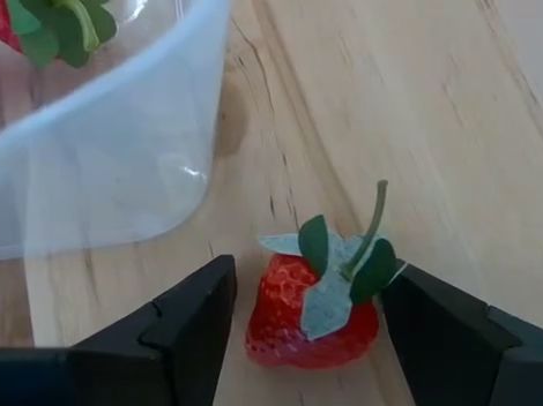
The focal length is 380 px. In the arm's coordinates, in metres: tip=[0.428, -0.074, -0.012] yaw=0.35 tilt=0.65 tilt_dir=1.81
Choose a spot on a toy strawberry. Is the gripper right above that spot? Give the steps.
Toy strawberry: pixel (312, 330)
Going straight down, the gripper lands at: (314, 276)
Offset right in the picture ≈ -0.005 m
Offset up in the picture ≈ -0.014 m
Picture right, in the arm's axes = (cos(yaw), sin(yaw)) = (cos(0.35), sin(0.35)) = (0.939, 0.343)
Picture up, in the arm's axes = (-sin(yaw), cos(yaw)) = (-0.343, 0.939)
Move = offset right × picture right + offset up × picture up = -0.005 × (0.939, 0.343) + (-0.014) × (-0.343, 0.939) = (0.000, -0.015) m
New position = tip + move = (0.428, -0.074) + (0.000, -0.015) = (0.428, -0.089) m
Length of the move = √(0.000² + (-0.015)²) = 0.015 m
Lined up (within 0.02 m)? 0.015 < 0.02, so yes
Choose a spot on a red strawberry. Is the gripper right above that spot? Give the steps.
Red strawberry: pixel (279, 344)
Going straight down, the gripper lands at: (314, 276)
Offset right in the picture ≈ -0.012 m
Offset up in the picture ≈ -0.018 m
Picture right, in the arm's axes = (cos(yaw), sin(yaw)) = (cos(0.35), sin(0.35)) = (0.939, 0.343)
Picture up, in the arm's axes = (-sin(yaw), cos(yaw)) = (-0.343, 0.939)
Move = offset right × picture right + offset up × picture up = -0.012 × (0.939, 0.343) + (-0.018) × (-0.343, 0.939) = (-0.005, -0.021) m
New position = tip + move = (0.428, -0.074) + (-0.005, -0.021) = (0.423, -0.095) m
Length of the move = √((-0.005)² + (-0.021)²) = 0.022 m
Lined up (within 0.02 m)? 0.022 ≥ 0.02, so no
